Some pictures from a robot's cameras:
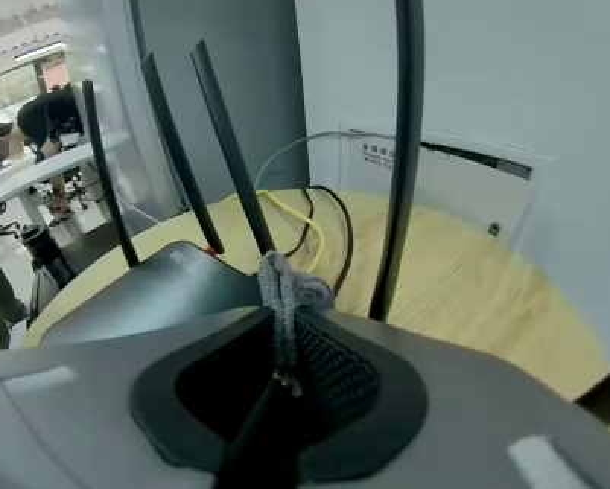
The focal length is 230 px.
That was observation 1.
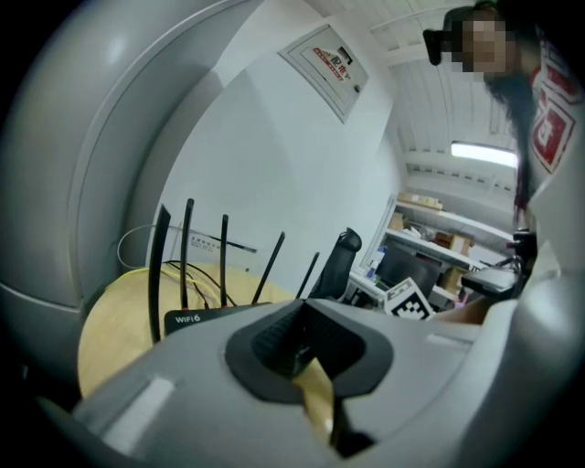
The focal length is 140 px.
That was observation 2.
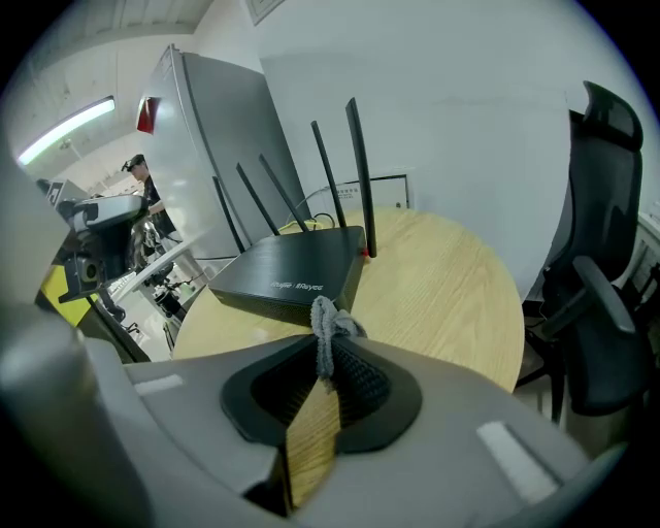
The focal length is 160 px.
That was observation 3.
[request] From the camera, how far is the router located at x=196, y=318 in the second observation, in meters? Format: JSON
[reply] {"result_m": 0.175}
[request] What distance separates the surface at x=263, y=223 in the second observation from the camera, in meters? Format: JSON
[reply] {"result_m": 0.539}
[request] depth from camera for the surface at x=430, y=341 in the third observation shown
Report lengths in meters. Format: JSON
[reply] {"result_m": 0.110}
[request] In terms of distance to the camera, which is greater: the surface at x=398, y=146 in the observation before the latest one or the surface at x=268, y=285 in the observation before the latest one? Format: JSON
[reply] {"result": "surface at x=398, y=146 in the observation before the latest one"}
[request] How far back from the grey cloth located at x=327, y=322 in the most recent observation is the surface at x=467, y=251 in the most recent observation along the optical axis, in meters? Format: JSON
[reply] {"result_m": 0.074}
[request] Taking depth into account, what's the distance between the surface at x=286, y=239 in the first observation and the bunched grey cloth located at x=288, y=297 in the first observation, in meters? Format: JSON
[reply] {"result_m": 0.166}
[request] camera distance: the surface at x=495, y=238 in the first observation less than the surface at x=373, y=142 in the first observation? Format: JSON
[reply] {"result": true}
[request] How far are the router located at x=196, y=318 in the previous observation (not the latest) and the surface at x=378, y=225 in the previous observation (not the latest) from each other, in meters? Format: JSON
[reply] {"result_m": 1.884}
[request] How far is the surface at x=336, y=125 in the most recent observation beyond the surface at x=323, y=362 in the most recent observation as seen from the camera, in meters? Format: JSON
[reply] {"result_m": 0.275}
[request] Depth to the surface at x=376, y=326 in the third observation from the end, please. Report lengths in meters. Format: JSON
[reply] {"result_m": 0.092}
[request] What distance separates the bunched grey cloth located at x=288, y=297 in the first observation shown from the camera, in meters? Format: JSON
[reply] {"result_m": 0.111}
